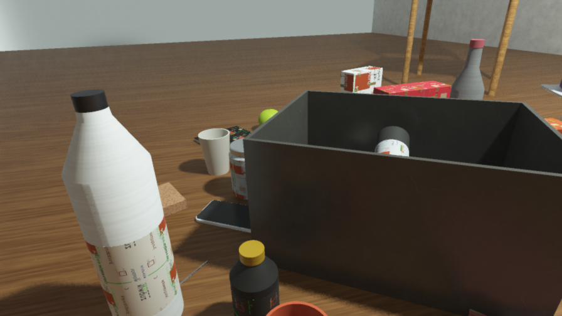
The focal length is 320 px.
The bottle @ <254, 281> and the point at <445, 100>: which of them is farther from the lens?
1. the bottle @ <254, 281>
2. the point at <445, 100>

2

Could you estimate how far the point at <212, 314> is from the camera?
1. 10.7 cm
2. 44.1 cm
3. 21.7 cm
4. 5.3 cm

2

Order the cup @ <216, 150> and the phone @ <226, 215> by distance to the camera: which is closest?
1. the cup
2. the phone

2

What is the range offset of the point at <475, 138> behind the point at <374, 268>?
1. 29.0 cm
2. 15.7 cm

2

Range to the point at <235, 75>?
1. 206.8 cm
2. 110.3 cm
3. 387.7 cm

1

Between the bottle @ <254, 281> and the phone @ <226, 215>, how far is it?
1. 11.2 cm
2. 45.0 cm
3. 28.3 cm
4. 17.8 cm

3

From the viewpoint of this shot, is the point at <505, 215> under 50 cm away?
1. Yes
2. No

1

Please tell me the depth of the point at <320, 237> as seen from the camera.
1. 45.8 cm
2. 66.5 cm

1

